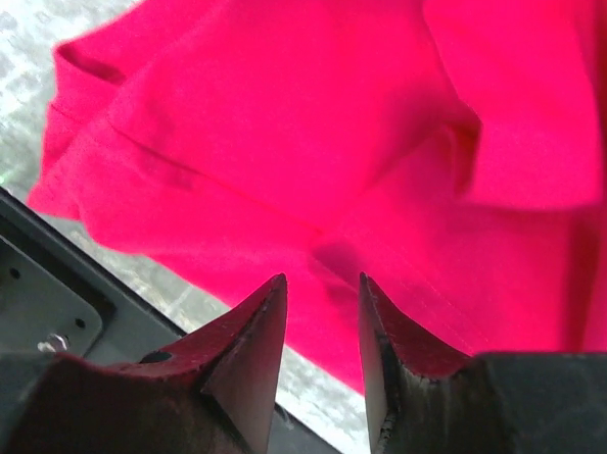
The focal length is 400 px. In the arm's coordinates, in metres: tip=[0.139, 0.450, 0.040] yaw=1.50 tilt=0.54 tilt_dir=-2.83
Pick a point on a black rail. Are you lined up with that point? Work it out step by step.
Black rail: at (41, 289)
Where the gripper would land: (329, 269)
Offset right in the picture ≈ -0.151 m
Offset up in the picture ≈ -0.028 m
Picture right, in the arm's axes = (cos(yaw), sin(yaw)) = (cos(1.50), sin(1.50)) = (0.071, 0.997)
Picture up, in the arm's axes = (-sin(yaw), cos(yaw)) = (-0.997, 0.071)
Move = offset right × picture right + offset up × picture up = -0.151 × (0.071, 0.997) + (-0.028) × (-0.997, 0.071) = (0.017, -0.153) m
Target = tip + move = (0.139, 0.450) + (0.017, -0.153) = (0.156, 0.297) m
Distance to move = √(0.017² + (-0.153)²) = 0.154 m
Lined up (within 0.02 m)? 0.154 ≥ 0.02, so no
